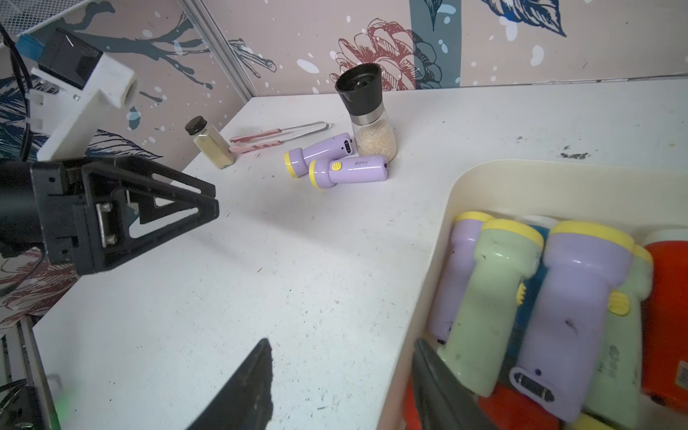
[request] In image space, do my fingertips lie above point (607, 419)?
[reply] yes
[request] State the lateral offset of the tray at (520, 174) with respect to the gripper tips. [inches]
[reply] 6.7 in to the right
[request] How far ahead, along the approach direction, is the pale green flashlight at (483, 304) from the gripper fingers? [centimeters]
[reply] 7.0 cm
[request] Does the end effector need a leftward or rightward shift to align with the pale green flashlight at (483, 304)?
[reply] right
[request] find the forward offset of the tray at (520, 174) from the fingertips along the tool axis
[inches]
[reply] 6.4 in
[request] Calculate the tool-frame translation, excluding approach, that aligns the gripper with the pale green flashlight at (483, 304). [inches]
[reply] 4.1 in to the right and 1.9 in down
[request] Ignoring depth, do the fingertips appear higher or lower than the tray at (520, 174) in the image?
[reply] lower
